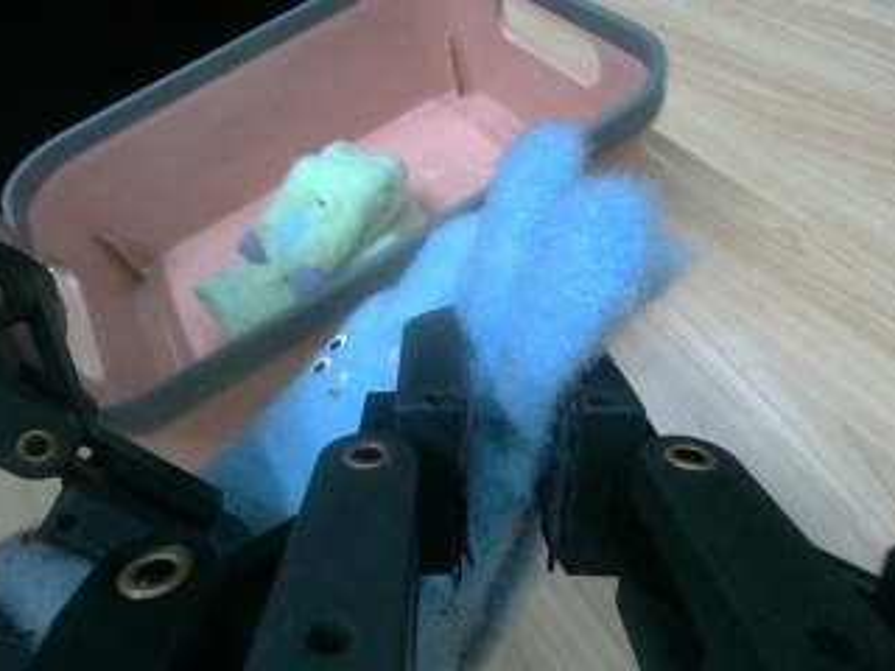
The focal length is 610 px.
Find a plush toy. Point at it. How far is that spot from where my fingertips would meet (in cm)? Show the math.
Where the fingertips would meet: pixel (480, 370), depth: about 11.2 cm
Plush toy: pixel (339, 211), depth: about 27.9 cm
Forward = object depth - fingertip depth = 27.9 - 11.2 = 16.7 cm
Right of the fingertips: about -5.1 cm
Down from the fingertips: about -6.3 cm
Straight-line distance = sqrt(forward^2 + right^2 + down^2) = sqrt(16.7^2 + (-5.1)^2 + (-6.3)^2) = 18.6 cm
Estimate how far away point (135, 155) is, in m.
0.325
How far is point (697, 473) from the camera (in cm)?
6.7
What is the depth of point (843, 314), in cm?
25.2
